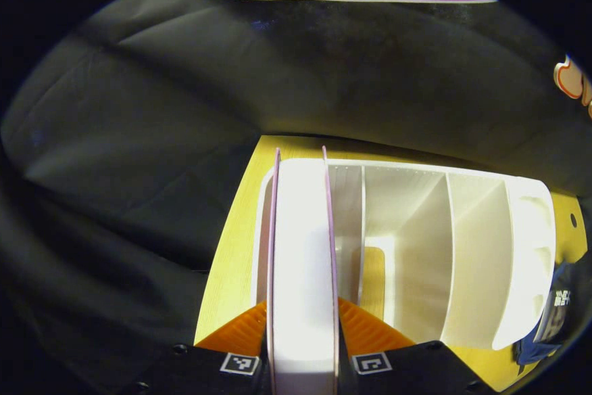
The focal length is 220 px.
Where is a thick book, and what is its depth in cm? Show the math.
Location: (303, 277)
Endpoints: (267, 283), (336, 283)
Size in the image = 336 - 267 = 69 px
Actual size ≈ 3.8 cm
Distance = focal length · actual size / size in the image = 220 · 3.8 / 69 = 12.1 cm
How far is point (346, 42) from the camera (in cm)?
16.4
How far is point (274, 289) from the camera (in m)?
0.111
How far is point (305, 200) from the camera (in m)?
0.146
